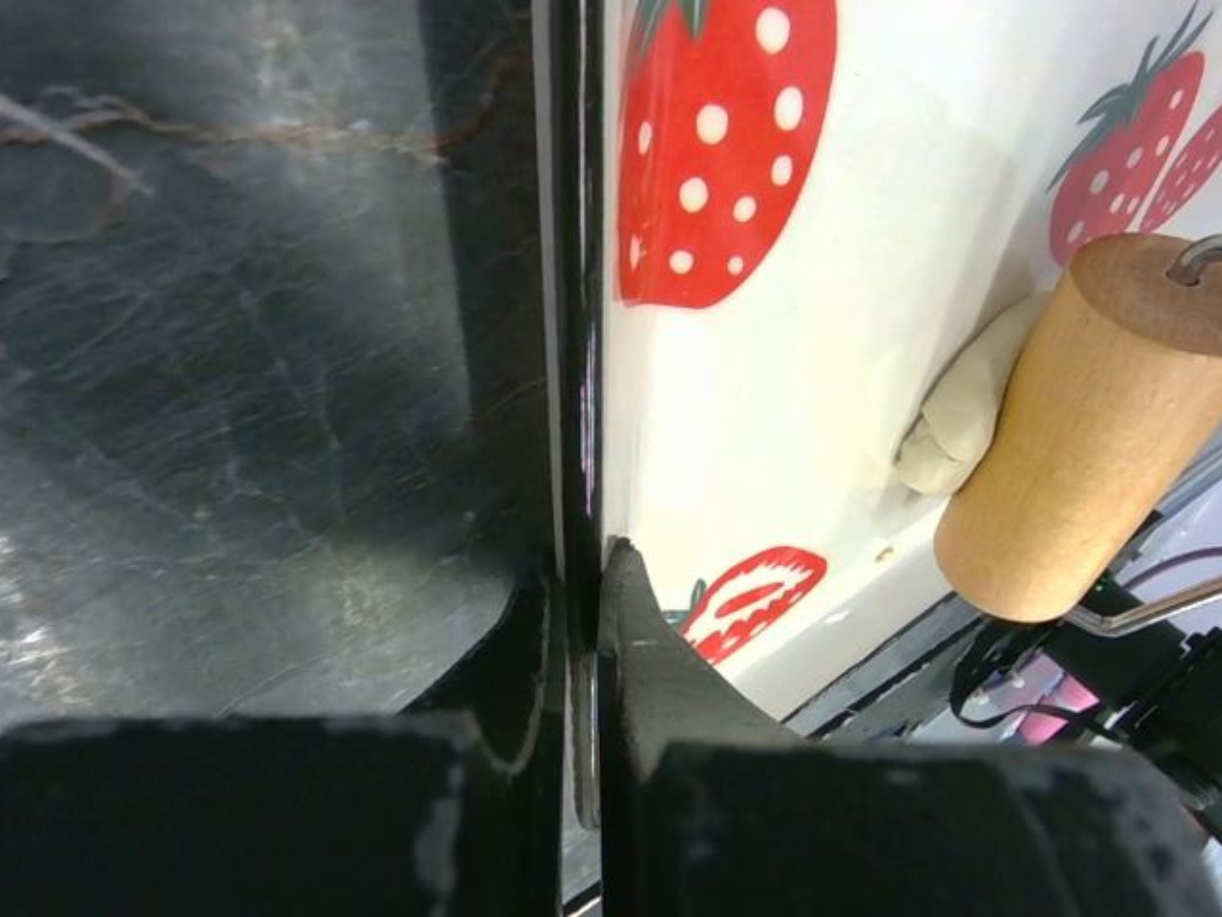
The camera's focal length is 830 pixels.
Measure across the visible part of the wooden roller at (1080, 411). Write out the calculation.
Physical span ≈ 4.1 cm
Opposite edges: (1018, 365), (1173, 481)
Span in the image = √((1173 - 1018)² + (481 - 365)²) = 194 px
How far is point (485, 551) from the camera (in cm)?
13.7
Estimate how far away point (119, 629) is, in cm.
10.2
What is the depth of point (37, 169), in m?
0.067
